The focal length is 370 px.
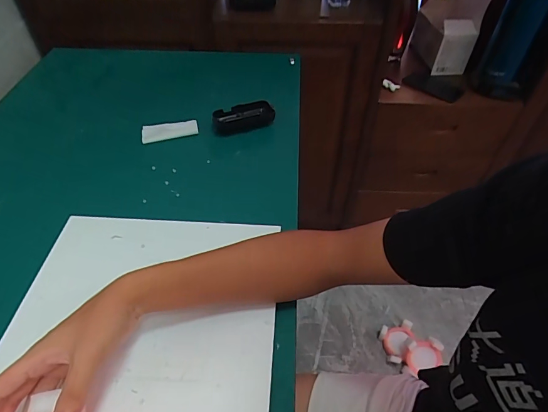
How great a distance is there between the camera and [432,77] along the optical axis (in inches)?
41.80

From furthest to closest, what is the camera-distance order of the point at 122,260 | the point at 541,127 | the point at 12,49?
the point at 541,127, the point at 12,49, the point at 122,260

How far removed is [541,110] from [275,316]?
1.012 m

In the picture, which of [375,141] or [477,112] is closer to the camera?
[477,112]

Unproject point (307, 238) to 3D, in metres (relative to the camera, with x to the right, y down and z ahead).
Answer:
(0.038, 0.037, 0.421)

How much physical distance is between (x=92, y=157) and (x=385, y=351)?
1006 mm

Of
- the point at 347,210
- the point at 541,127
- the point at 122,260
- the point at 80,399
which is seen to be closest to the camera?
the point at 80,399

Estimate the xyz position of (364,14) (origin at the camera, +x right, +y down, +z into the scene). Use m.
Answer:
(0.237, -0.500, 0.969)

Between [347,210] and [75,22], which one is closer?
[75,22]

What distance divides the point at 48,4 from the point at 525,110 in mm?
1284

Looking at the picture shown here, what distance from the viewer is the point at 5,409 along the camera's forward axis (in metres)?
0.329

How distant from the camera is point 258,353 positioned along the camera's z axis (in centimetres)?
39.9

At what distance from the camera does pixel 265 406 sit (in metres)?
0.364

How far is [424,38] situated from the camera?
1.151 metres

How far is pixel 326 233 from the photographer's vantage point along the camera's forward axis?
0.423m

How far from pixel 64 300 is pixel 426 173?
1.047 meters

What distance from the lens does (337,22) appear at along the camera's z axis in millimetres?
856

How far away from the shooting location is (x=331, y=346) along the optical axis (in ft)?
3.883

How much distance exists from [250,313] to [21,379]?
0.220 m

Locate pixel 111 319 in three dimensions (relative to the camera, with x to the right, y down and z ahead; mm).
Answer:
(-146, 101, 331)

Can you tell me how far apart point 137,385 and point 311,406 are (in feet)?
0.843

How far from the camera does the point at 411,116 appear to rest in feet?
3.341
